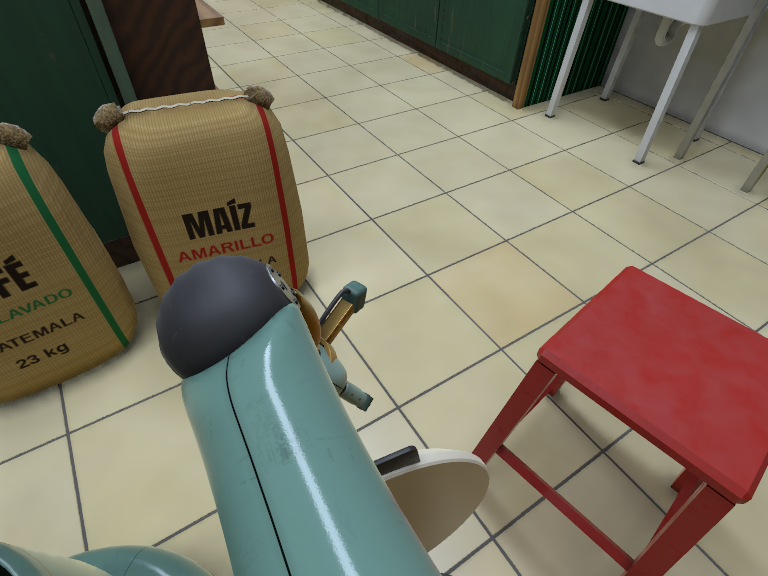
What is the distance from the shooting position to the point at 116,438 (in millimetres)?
992

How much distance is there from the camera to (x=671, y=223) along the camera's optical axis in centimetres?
161.3

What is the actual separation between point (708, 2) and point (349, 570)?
6.602ft

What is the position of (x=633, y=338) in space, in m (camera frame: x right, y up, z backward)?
(0.362, -0.073, -0.653)

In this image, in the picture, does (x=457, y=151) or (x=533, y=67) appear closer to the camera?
(x=457, y=151)

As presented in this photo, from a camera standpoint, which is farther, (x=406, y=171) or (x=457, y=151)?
(x=457, y=151)

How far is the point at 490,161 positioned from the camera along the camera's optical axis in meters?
1.883

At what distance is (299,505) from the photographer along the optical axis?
5.34 inches

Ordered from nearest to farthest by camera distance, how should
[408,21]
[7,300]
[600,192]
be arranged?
[7,300], [600,192], [408,21]

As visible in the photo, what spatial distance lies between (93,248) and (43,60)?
424mm

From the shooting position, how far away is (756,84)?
75.60 inches

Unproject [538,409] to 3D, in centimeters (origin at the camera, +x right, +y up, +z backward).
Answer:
(36.8, -29.0, -107.2)

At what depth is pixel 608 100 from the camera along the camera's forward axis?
2362 mm

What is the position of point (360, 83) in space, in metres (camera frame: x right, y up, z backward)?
(-0.127, 1.102, -2.425)

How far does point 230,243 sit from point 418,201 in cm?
80.4

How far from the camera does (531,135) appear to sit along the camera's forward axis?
2.059 metres

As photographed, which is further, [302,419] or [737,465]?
[737,465]

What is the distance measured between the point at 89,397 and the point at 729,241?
1990 millimetres

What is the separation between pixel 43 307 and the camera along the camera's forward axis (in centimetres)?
93.7

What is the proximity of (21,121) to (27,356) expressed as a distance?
53.1 centimetres

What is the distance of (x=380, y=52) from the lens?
2.774m

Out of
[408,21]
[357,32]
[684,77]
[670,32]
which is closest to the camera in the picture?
[670,32]

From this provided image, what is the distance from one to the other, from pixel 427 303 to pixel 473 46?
167.2 cm
